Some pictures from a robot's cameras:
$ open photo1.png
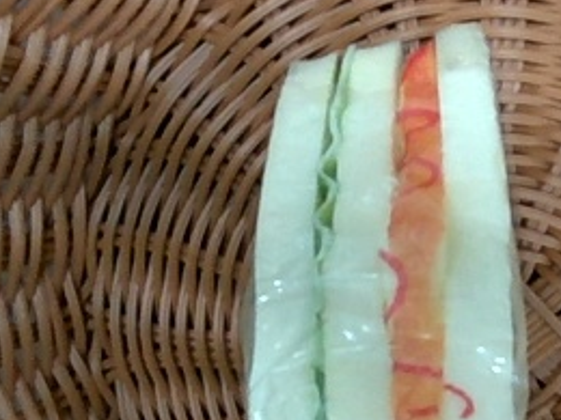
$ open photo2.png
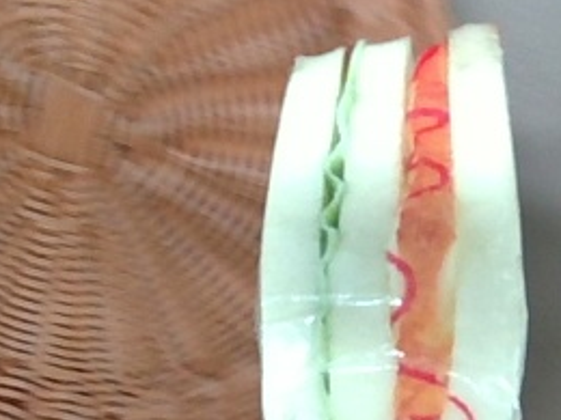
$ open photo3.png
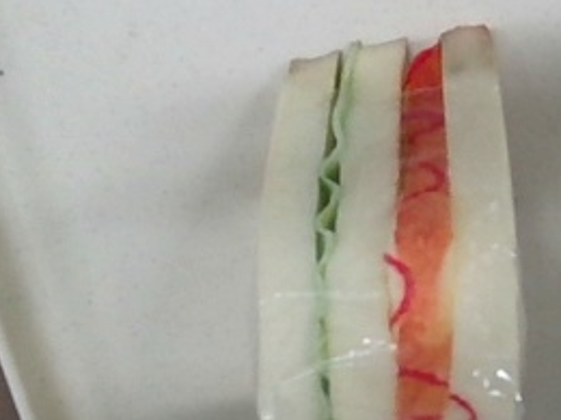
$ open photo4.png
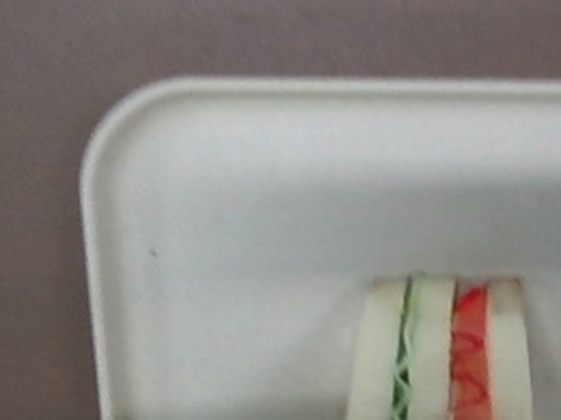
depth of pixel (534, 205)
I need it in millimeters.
246 mm
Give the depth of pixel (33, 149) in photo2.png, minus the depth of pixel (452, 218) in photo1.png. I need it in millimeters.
193 mm
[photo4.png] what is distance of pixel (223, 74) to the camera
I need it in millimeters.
257 mm
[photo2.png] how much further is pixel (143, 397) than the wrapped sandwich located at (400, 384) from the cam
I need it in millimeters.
206 mm
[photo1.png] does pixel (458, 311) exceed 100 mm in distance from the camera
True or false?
true
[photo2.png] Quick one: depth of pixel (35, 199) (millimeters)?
350 mm
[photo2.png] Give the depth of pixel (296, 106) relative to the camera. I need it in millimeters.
188 mm
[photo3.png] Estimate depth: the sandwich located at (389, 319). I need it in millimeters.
148 mm
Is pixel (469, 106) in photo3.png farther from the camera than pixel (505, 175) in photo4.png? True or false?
false
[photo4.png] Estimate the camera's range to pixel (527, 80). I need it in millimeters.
243 mm
